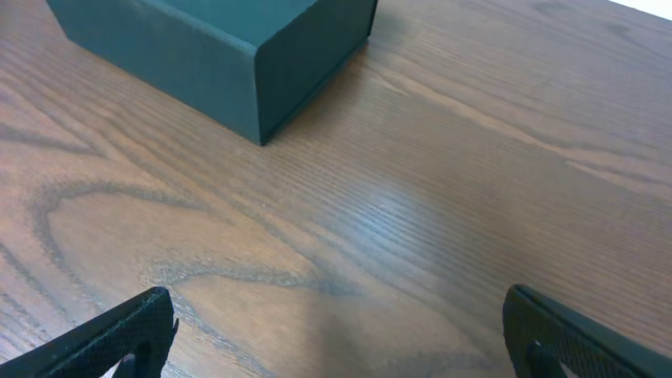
Query: How far forward, along the gripper's axis, is the box @ x=242, y=57 from the tips of the jaws (centimeters)?
Result: 13.2
Query: What left-right and up-down translation of the end effector aligns it with the box @ x=242, y=57, leaving depth alone (centimeters)? Count right and up as positive.
Result: (-5.2, +5.8)
